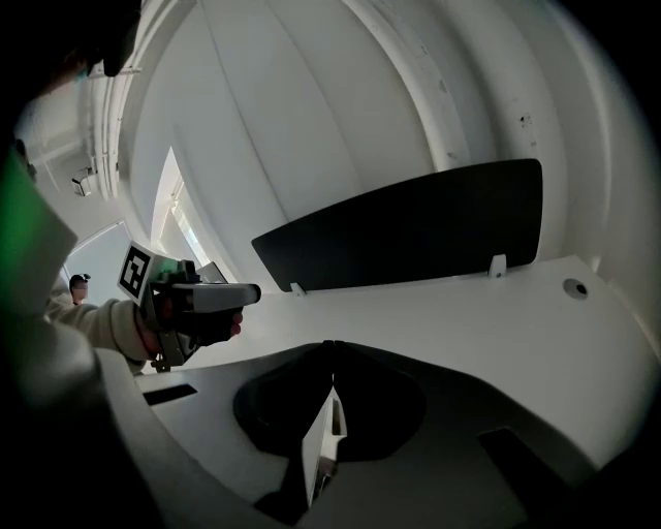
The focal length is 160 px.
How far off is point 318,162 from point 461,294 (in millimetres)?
520

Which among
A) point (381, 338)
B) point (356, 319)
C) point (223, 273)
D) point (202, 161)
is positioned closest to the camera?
point (381, 338)

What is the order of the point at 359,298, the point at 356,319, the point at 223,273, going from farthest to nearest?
the point at 223,273, the point at 359,298, the point at 356,319

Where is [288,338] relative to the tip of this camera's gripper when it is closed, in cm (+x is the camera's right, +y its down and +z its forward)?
(-12.1, 16.4, 31.4)

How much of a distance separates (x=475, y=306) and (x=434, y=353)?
5.48 inches

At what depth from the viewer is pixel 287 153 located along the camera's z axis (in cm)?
43.0

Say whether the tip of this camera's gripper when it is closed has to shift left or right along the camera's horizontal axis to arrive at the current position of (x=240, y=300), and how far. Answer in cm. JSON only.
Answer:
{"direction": "left", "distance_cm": 10.3}

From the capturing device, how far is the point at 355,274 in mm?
428

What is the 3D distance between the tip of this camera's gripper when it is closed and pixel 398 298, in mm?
325

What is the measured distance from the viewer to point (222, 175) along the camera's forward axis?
1.780 ft

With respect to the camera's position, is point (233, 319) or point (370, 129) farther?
point (370, 129)

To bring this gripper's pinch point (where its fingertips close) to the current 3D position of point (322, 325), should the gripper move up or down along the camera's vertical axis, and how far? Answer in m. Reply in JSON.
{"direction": "down", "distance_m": 0.118}

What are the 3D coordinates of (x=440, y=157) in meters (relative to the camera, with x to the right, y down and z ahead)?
(0.218, -0.215, 0.241)

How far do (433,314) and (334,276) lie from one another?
0.281 metres

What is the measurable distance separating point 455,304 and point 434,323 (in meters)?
0.070

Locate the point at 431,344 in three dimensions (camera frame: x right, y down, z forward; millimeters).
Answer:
(187, 153, 248)

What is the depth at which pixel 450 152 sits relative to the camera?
0.730 ft

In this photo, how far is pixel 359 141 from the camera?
355mm

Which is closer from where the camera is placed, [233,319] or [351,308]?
[233,319]

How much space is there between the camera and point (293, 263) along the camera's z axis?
500 mm

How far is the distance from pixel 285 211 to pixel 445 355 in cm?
61.1

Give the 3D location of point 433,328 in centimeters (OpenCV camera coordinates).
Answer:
(20.5, 13.0, 27.2)

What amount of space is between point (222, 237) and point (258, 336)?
0.589m

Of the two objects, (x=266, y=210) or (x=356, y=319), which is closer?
(x=356, y=319)

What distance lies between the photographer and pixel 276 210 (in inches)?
21.77

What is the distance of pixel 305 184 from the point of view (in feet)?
1.538

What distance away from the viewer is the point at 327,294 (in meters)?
0.514
